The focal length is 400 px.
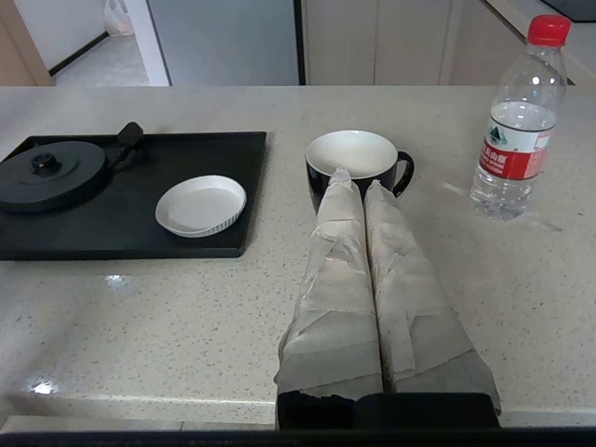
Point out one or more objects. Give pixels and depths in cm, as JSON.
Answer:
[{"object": "cup", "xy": [357, 159], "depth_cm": 41.8}]

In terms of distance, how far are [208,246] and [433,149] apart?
324 millimetres

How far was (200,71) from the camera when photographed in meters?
1.940

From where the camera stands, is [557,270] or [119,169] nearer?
[557,270]

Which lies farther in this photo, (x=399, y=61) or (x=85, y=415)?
(x=399, y=61)

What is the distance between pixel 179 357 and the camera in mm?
346

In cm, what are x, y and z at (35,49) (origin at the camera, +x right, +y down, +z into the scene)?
(-179.4, -119.4, 290.6)

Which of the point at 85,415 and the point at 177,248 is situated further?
the point at 177,248

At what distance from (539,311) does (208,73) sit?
1883 mm

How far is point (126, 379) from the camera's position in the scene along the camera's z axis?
335 mm

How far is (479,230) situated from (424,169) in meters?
0.120

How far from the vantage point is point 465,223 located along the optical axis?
434mm

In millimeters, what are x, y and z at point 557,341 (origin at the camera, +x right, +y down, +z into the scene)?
(222, 101, 328)

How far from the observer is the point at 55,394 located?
33.2cm

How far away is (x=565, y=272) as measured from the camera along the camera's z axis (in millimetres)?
377

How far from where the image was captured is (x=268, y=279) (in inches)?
15.70

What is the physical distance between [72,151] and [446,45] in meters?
1.621

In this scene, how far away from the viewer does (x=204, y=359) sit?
1.126 feet
